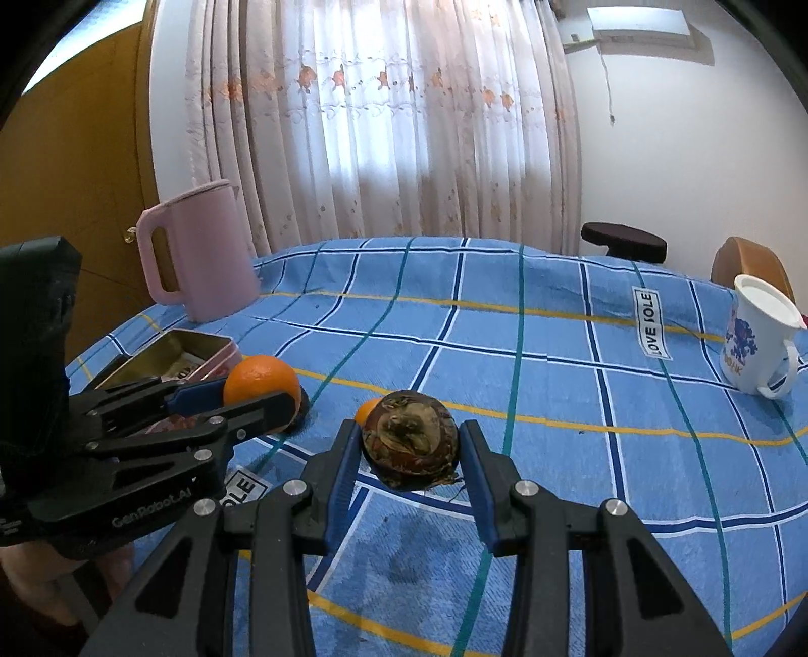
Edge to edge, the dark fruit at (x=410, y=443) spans 3.6 centimetres.
